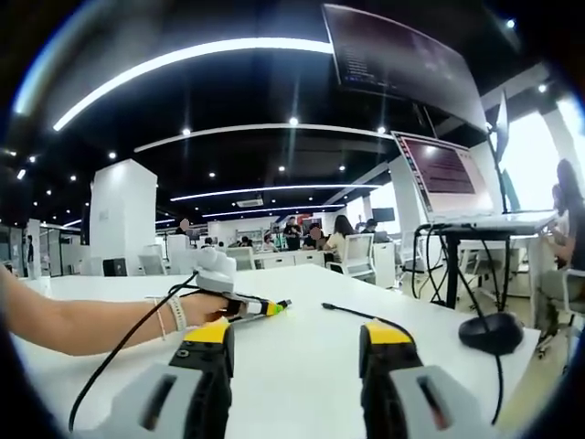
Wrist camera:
**Question:** Measure how far point (412,116) and point (249,123) are from each other. Use meters. Answer in JSON.
**Answer:** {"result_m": 2.94}

**Question:** Depth-wise, which is further back, point (249,123) or point (399,191)? Answer in JSON.
**Answer:** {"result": "point (399,191)"}

**Question:** distance point (345,335) and point (154,123)
Use meters. Answer in JSON.
**Answer:** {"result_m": 3.55}

**Question:** When you look at this photo, can you tell me which of the two, point (412,116) or point (281,204), is positioned farther away from the camera that took it? Answer in JSON.
**Answer:** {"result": "point (281,204)"}

**Question:** How much distance separates the camera from point (345,335) (meters)? Answer in JSON.
**Answer:** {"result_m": 0.25}

**Question:** Give the 3D distance separating point (281,204) and point (259,231). Use meters. Answer in JSON.
**Answer:** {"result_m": 1.03}

**Question:** Report the depth value at point (154,123). Use meters. Answer in JSON.
**Answer:** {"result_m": 2.08}

**Question:** please estimate depth for point (259,231)
Use meters. Answer in JSON.
**Answer:** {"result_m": 5.52}

